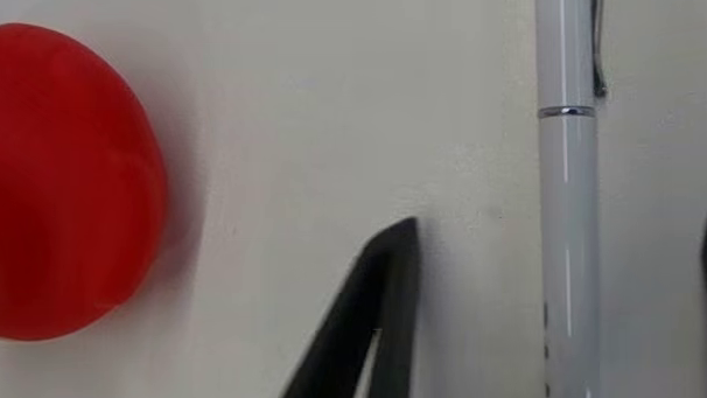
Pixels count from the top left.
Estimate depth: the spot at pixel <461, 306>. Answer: 5.1 inches
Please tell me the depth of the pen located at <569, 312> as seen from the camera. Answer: 4.8 inches
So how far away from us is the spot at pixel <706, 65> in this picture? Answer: 4.7 inches
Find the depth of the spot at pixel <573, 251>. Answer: 4.8 inches
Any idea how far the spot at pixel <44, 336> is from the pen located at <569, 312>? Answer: 3.4 inches
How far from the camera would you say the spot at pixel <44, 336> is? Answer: 5.3 inches
